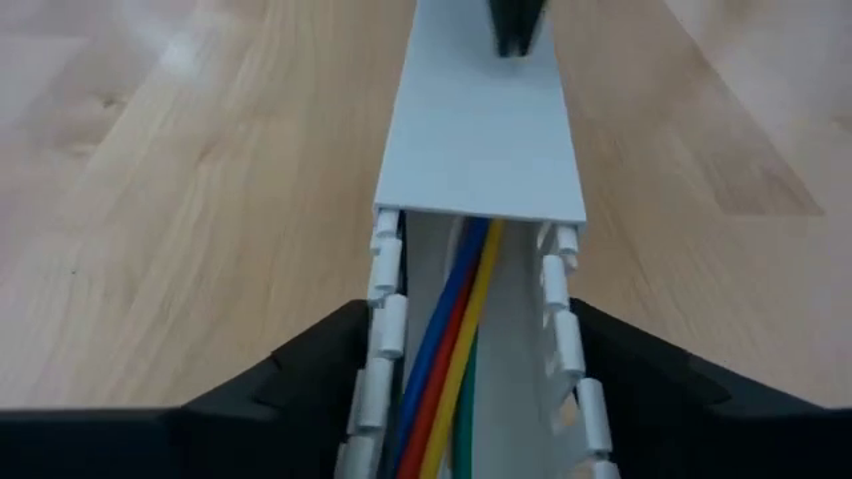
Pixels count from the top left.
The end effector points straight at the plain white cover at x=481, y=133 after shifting 4mm right and 44mm up.
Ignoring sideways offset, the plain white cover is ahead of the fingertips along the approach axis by 23mm.
